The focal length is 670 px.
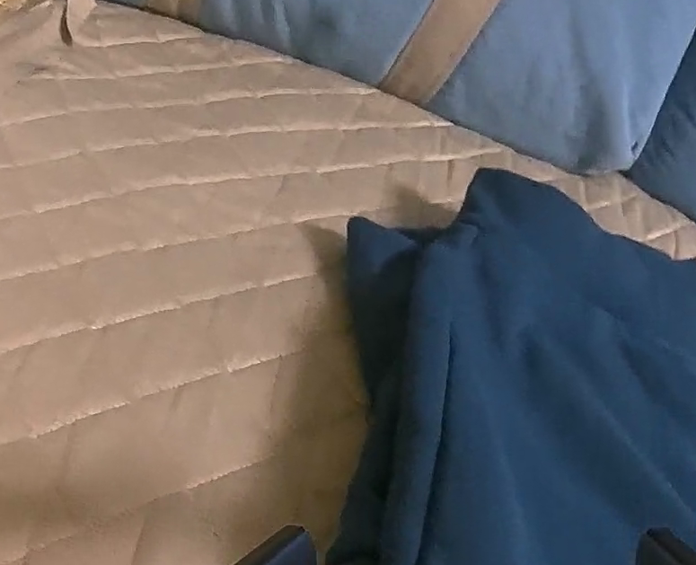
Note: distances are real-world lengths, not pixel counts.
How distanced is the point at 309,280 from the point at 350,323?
3.2cm

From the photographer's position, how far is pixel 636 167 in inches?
20.61

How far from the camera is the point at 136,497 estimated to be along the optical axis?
219 mm

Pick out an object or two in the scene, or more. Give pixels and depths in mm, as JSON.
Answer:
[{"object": "grey quilted bed cover", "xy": [80, 257], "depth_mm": 296}, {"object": "dark blue garment", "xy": [628, 419], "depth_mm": 288}]

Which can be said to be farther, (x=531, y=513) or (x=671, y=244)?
(x=671, y=244)

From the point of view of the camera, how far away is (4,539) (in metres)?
0.191

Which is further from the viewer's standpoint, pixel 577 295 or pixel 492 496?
pixel 577 295

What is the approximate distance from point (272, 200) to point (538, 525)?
229 mm

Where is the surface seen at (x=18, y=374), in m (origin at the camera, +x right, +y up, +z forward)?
(-0.132, -0.030, 0.240)

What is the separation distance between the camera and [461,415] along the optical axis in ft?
0.805

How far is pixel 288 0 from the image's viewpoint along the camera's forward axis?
44.8 centimetres

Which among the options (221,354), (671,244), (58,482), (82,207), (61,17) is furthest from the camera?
(671,244)

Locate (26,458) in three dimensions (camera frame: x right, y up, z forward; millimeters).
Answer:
(-118, -57, 216)

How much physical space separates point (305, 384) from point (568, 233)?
17.5cm

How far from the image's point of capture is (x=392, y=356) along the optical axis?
0.292m

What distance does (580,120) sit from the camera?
0.481m

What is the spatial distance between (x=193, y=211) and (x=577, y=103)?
29.7 centimetres

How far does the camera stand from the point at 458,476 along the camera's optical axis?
222mm
